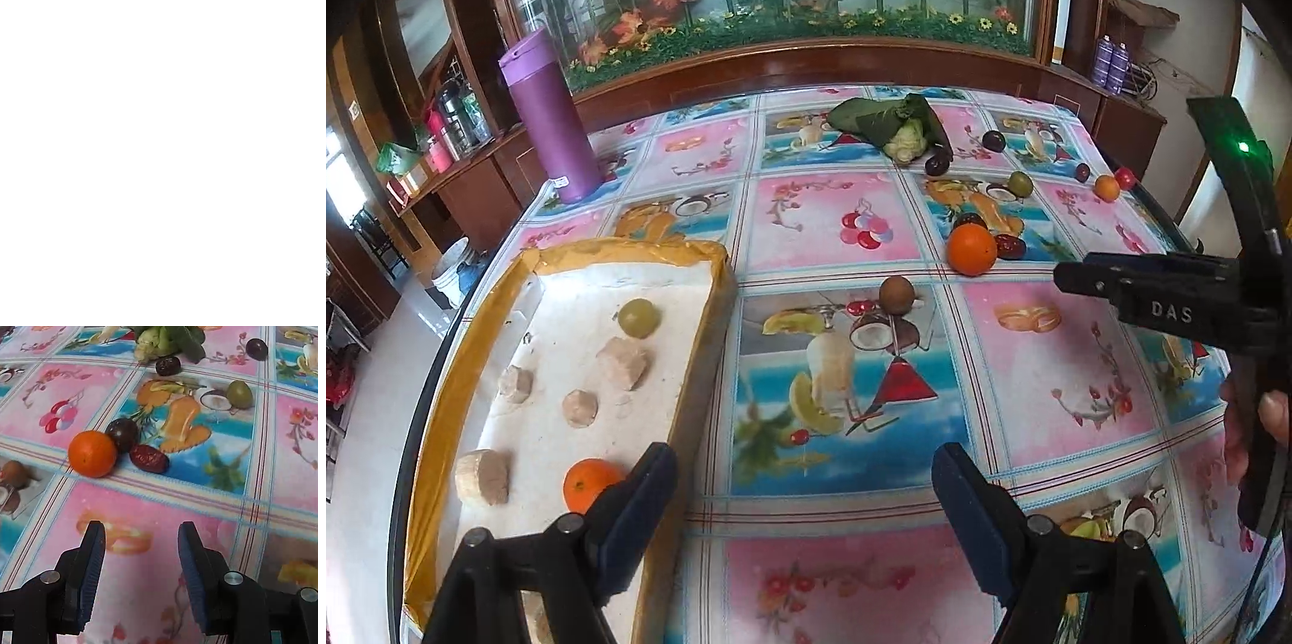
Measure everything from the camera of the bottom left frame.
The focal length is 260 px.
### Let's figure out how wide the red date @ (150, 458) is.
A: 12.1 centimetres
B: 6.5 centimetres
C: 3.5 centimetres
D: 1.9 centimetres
D

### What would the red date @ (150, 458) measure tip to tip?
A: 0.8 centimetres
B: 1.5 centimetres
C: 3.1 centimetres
C

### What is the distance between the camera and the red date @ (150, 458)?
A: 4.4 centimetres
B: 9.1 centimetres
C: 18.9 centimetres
C

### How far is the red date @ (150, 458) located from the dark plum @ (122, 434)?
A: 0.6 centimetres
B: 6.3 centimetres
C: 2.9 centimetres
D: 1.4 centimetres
C

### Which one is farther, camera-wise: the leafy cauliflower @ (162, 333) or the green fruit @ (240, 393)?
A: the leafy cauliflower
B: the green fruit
A

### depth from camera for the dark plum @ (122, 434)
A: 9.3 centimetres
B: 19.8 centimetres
B

